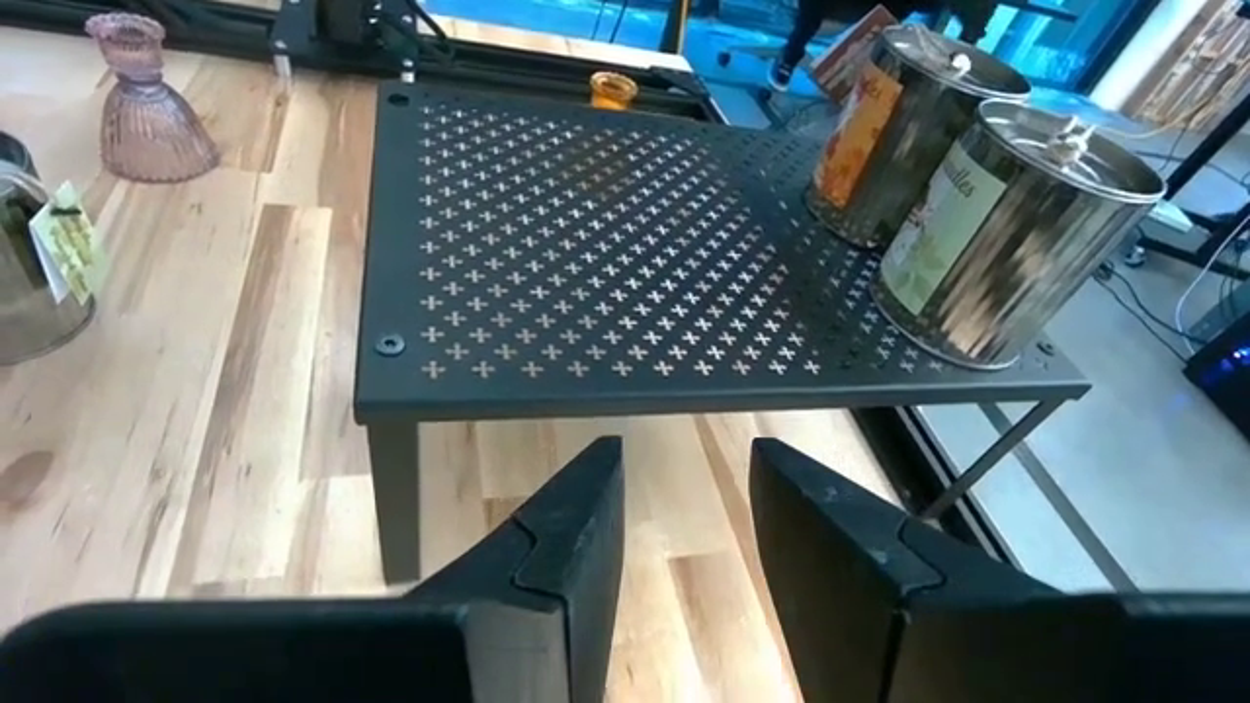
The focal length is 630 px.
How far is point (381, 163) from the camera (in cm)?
27.9
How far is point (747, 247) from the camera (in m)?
0.305
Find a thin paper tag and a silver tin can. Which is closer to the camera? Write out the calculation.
Thin paper tag: pixel (67, 243), depth: about 30.3 cm
Silver tin can: pixel (1040, 194), depth: about 23.0 cm
Depths: 23.0 < 30.3
Answer: silver tin can
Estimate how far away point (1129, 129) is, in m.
3.699
